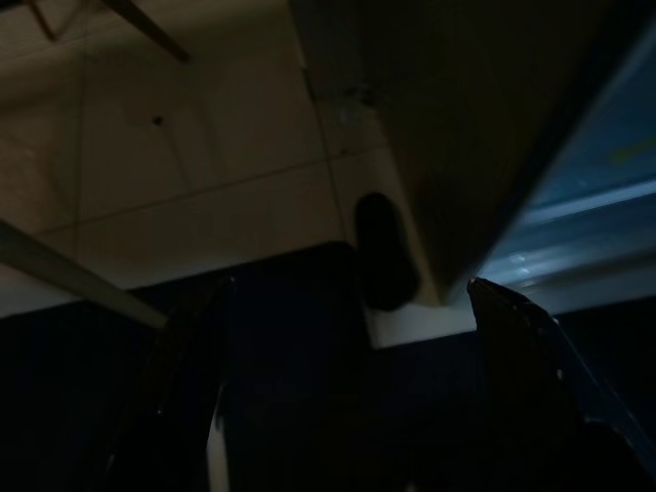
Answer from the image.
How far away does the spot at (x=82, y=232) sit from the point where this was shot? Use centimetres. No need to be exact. 88
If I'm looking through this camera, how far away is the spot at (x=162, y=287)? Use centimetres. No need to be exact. 80
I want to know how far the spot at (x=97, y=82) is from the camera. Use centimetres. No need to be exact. 101
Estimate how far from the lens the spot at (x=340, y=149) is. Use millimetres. 822
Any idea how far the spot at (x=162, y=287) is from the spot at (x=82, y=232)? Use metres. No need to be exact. 0.25
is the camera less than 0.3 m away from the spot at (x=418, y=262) Nope
